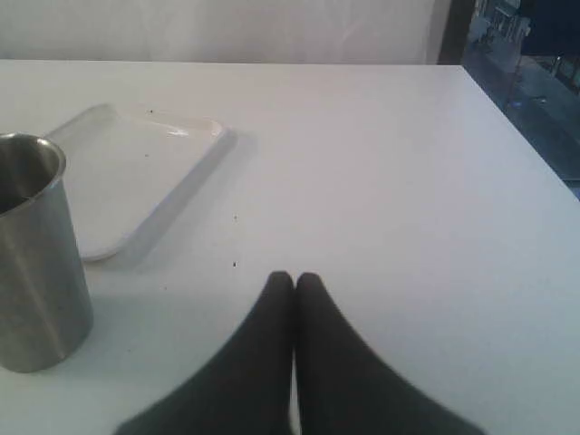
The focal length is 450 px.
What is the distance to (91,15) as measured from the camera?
0.712 meters

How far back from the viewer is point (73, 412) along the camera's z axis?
26.0 cm

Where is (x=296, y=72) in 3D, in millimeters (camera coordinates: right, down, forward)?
(13, -198, 701)

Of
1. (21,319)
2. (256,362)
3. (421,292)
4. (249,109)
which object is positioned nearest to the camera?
(256,362)

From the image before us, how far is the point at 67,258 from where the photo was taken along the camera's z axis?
25.5 centimetres

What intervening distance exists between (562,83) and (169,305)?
2883 millimetres

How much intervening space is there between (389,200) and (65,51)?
2.008ft

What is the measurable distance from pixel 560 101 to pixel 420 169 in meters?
2.416

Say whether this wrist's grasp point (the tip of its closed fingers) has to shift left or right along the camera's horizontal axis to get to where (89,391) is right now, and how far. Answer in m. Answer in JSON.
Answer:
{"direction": "left", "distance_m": 0.121}

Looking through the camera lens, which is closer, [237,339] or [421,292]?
[237,339]

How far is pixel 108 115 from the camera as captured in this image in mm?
557

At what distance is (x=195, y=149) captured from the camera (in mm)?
500

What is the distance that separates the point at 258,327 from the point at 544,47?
1.702 meters

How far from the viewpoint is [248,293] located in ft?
1.095

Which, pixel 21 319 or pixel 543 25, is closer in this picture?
pixel 21 319

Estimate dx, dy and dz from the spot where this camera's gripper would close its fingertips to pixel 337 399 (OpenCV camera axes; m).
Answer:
(0.005, -0.006, -0.057)

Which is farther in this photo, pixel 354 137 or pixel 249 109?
pixel 249 109

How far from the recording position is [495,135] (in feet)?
1.771

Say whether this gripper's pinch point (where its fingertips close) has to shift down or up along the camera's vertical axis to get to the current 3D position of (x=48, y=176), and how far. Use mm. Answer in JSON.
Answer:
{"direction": "up", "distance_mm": 46}

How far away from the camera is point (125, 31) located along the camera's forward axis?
0.724m

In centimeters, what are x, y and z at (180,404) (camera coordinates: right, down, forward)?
(-1.5, 2.9, 6.2)

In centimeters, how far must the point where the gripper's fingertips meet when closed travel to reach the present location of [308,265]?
23.9

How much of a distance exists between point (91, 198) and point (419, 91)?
46.0cm

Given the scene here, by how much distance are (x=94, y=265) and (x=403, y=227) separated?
26.0 cm

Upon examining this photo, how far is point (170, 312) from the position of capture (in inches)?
12.55

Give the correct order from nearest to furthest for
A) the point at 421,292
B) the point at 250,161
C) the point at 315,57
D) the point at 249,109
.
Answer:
the point at 421,292 < the point at 250,161 < the point at 249,109 < the point at 315,57

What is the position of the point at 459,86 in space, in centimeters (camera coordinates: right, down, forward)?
(25.1, -16.4, 66.1)
